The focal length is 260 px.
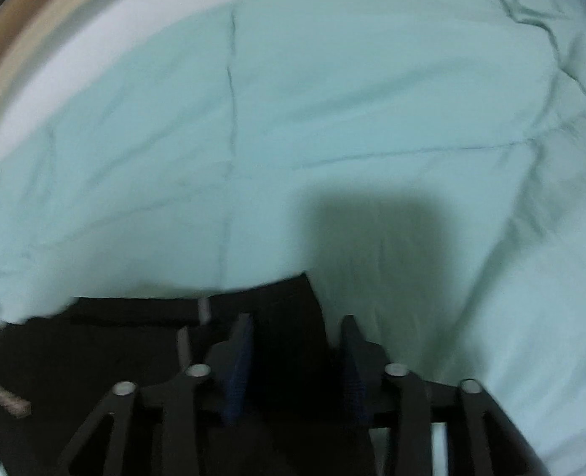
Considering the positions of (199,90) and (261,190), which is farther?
(199,90)

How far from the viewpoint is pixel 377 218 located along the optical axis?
0.145 metres

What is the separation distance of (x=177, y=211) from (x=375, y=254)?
14.8 cm

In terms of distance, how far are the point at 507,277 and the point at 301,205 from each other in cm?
13.3

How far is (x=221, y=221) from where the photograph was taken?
0.174 meters

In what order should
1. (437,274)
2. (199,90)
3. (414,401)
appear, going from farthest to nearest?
(199,90)
(437,274)
(414,401)

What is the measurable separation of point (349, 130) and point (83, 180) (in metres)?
0.314

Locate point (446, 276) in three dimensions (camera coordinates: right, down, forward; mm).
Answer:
(84, 20, 123)

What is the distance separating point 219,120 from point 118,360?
0.205 meters

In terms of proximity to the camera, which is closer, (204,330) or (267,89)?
(204,330)

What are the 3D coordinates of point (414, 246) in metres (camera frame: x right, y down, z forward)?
(0.068, 0.004, 0.134)

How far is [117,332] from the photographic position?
13.6cm

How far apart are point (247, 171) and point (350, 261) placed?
3.84 inches

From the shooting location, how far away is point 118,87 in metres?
0.251

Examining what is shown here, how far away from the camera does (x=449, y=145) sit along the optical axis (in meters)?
0.139

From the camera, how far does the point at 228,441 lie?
0.337 feet

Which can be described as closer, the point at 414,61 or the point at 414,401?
the point at 414,401

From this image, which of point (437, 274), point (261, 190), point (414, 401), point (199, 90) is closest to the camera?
point (414, 401)

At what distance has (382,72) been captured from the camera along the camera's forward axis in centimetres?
15.8

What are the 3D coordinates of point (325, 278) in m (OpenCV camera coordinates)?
(0.018, 0.023, 0.143)

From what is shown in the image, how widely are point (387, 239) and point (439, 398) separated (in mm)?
94

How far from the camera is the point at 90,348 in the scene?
0.433ft

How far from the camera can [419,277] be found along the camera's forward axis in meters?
0.129
